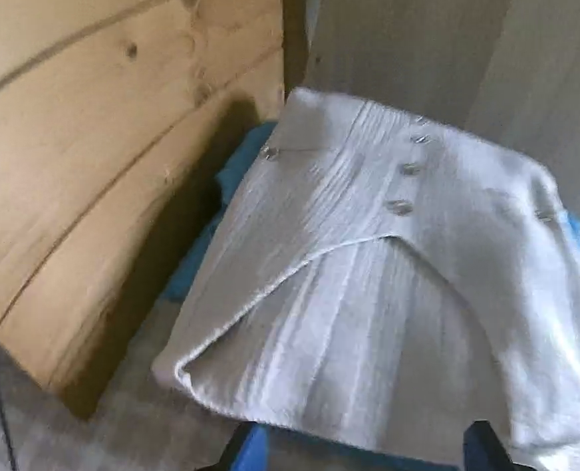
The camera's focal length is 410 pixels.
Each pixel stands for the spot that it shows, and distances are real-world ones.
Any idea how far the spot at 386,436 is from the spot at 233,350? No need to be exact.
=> 4 inches.
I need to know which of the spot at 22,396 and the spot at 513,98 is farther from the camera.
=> The spot at 513,98.
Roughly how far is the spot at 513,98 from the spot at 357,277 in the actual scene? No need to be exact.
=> 13 inches.
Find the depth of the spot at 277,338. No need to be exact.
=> 8 inches.
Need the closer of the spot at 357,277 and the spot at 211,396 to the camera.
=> The spot at 211,396.
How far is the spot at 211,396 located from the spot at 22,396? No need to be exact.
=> 6 inches.
